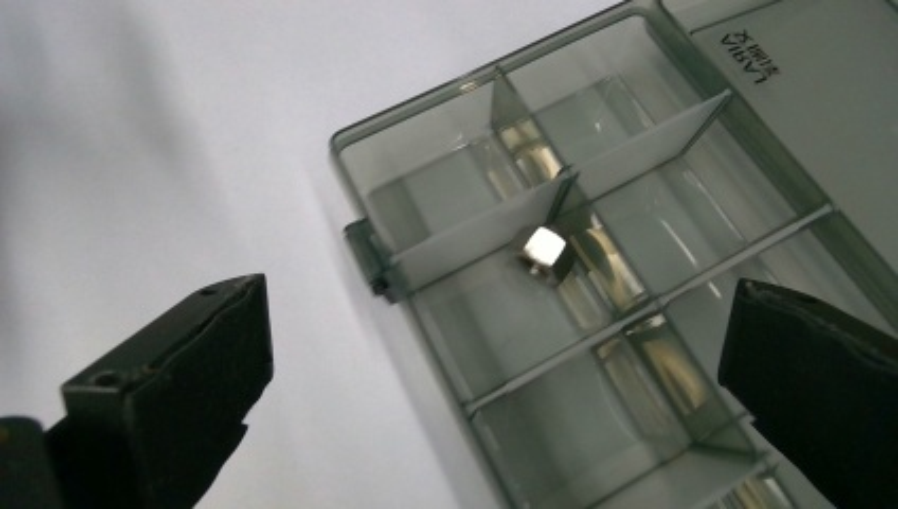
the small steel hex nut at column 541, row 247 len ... 23 mm.
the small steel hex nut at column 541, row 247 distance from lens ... 161 mm.
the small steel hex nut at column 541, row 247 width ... 16 mm.
